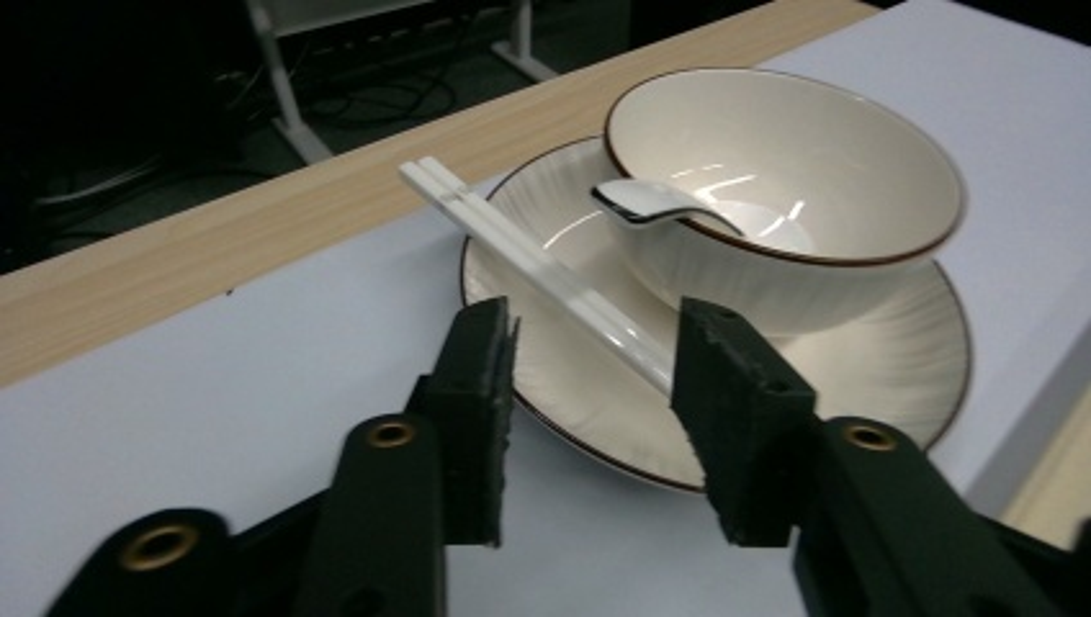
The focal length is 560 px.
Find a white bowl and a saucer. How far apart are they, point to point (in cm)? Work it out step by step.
White bowl: at (834, 186), depth ≈ 21.8 cm
Saucer: at (883, 366), depth ≈ 20.3 cm
Gap across the image ≈ 7.0 cm
Depth gap = 21.8 − 20.3 = 1.5 cm
Straight-line distance = √(gap across the image² + depth gap²) = √(7.0² + 1.5²) = 7.2 cm
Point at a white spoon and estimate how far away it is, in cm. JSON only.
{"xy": [647, 201], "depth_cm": 13.6}
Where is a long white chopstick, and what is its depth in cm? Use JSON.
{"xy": [433, 181], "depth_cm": 22.2}
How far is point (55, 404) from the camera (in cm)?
19.6
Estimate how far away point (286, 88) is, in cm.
142.5
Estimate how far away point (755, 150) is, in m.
0.23
